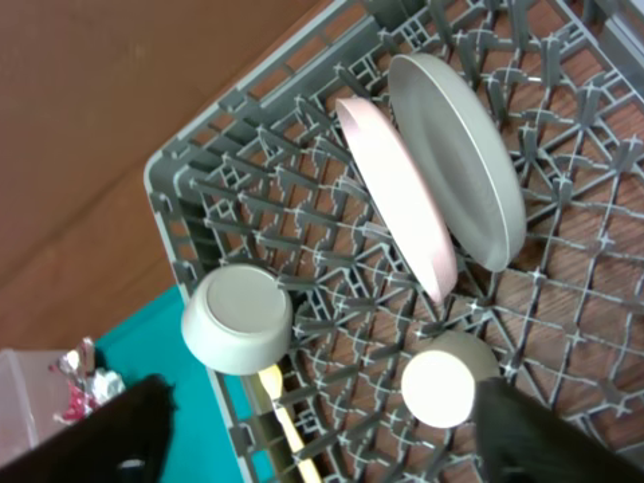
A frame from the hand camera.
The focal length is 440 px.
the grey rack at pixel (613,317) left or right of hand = right
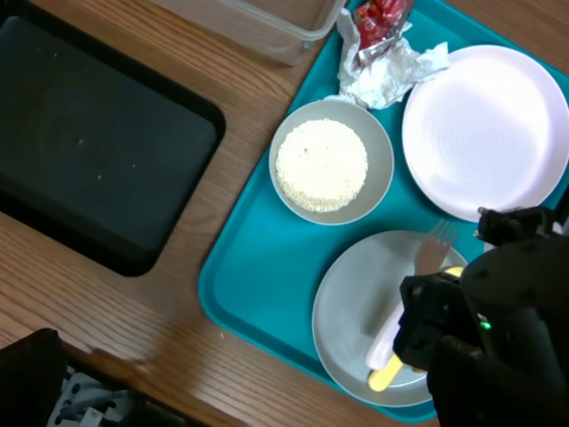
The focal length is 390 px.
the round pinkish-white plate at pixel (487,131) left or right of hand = right
